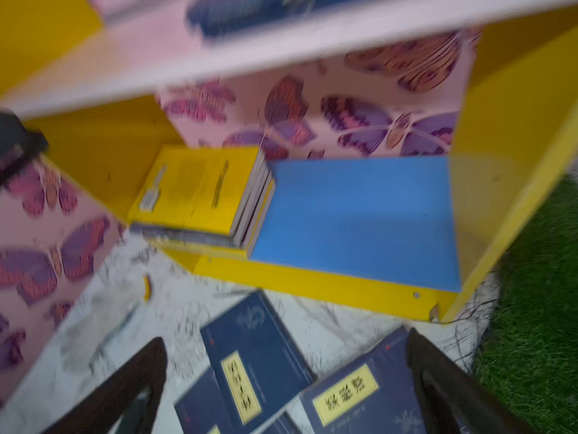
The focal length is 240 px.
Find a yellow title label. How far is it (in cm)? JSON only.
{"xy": [358, 384], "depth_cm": 35.3}
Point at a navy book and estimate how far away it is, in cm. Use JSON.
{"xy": [262, 371], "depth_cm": 39.7}
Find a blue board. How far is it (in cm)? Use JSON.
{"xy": [361, 217], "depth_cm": 36.1}
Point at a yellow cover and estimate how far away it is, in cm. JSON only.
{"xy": [192, 192], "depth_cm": 39.0}
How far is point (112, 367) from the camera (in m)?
0.501
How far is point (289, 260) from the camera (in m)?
0.356
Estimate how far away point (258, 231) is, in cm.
39.7
